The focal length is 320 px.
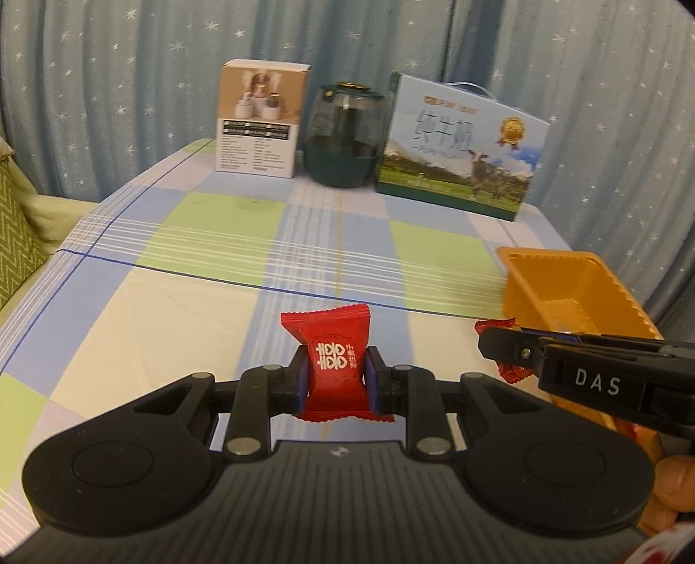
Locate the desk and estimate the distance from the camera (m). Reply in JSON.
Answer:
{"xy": [182, 313], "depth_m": 0.274}

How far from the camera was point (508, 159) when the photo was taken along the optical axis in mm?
480

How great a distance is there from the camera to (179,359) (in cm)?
23.6

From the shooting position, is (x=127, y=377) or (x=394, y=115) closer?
(x=127, y=377)

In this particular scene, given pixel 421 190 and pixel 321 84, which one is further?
pixel 321 84

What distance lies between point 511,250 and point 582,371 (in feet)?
0.85

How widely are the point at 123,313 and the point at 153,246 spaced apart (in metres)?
0.10

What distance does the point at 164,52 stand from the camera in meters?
0.55

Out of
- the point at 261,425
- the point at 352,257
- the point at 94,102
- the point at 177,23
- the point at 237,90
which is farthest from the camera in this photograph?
the point at 94,102

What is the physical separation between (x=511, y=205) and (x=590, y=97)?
1.440ft

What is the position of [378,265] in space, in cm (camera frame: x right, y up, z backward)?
(4.6, 1.1, -37.4)

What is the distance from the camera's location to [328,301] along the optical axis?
31.9 cm

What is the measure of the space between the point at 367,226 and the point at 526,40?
0.59m

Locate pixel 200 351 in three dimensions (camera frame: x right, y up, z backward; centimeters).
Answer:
(-11.5, -6.3, -24.7)

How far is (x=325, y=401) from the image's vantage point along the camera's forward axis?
13.1 centimetres

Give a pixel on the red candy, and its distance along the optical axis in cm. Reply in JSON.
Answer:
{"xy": [334, 369], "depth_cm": 13.7}

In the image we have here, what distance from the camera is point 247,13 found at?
0.50 meters

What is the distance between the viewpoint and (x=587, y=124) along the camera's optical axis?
1.889ft

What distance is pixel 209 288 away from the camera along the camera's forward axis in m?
0.30
